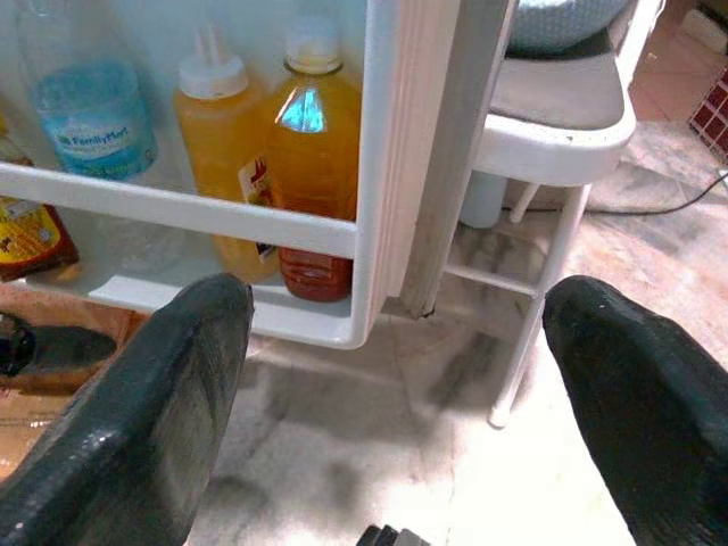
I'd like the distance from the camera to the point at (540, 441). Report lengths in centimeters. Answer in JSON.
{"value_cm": 64.0}
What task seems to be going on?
The gripper seems to be near an open fridge door, perhaps to open or close it or to handle the bottles in it.
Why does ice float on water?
Ice floats because it is less dense than liquid water.
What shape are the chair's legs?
Long, thin tubes
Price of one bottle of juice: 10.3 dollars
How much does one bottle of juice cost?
One bottle of juice costs 10.3 dollars.
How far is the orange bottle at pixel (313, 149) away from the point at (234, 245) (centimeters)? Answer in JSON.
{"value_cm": 12.3}
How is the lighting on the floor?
Bright, overexposed in places
